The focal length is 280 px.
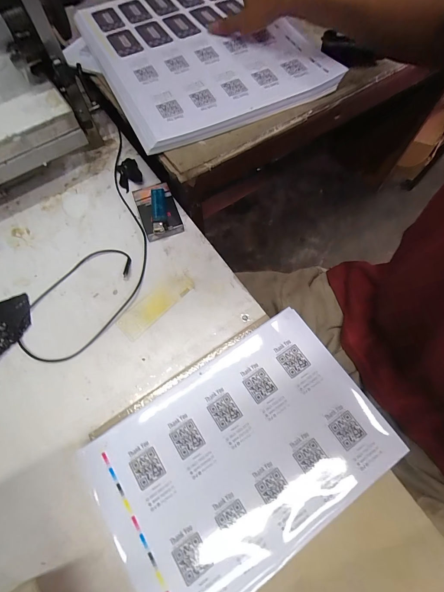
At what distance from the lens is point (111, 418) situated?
1.145ft

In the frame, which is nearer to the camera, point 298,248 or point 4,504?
point 4,504

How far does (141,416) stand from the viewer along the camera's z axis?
341 mm

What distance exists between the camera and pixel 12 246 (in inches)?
17.87

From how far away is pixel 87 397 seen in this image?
359 millimetres

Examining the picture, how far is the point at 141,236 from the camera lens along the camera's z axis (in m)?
0.46

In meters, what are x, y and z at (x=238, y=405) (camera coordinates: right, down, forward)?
(0.019, 0.136, 0.345)

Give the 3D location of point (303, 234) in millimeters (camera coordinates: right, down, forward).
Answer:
(369, -281, 1286)

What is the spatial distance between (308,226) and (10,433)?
1.27 meters

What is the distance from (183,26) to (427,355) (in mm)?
677

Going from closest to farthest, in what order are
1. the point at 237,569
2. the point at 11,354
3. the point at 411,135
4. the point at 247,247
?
1. the point at 237,569
2. the point at 11,354
3. the point at 411,135
4. the point at 247,247

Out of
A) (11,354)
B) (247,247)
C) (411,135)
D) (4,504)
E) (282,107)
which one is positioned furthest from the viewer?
(247,247)

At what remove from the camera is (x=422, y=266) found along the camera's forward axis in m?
0.31

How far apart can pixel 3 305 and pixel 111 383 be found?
211 millimetres

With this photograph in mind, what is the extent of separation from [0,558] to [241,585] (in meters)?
0.27

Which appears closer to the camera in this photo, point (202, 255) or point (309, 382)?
point (309, 382)

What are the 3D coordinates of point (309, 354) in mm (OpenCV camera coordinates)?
(114, 77, 369)

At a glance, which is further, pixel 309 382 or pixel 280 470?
pixel 309 382

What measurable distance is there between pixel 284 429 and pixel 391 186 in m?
1.55

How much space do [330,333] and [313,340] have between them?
0.13m

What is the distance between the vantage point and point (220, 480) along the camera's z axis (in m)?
0.31

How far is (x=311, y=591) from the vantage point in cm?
28.7

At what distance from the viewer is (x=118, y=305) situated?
404mm
